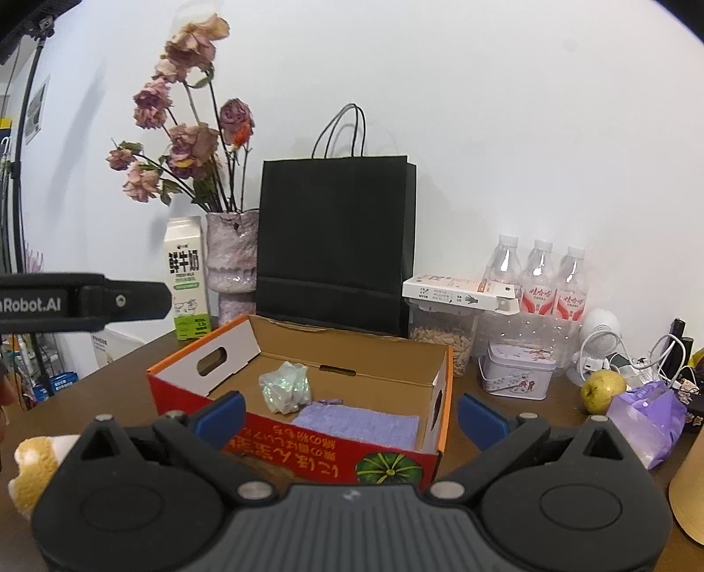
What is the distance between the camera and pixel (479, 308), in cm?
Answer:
41.1 cm
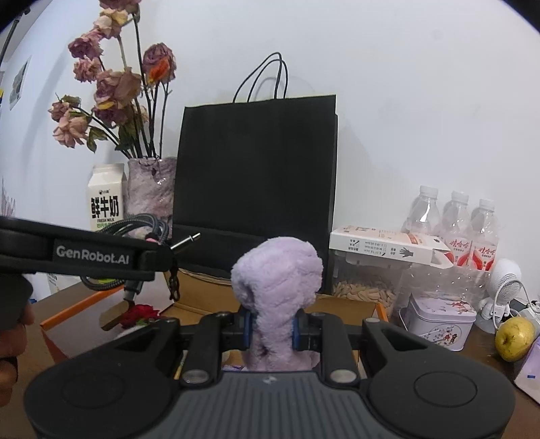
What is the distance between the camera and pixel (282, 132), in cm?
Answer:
31.4 cm
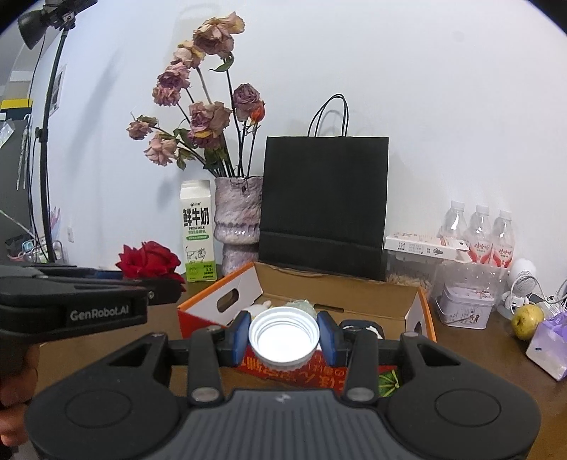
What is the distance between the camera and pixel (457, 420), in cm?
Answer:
3.9 cm
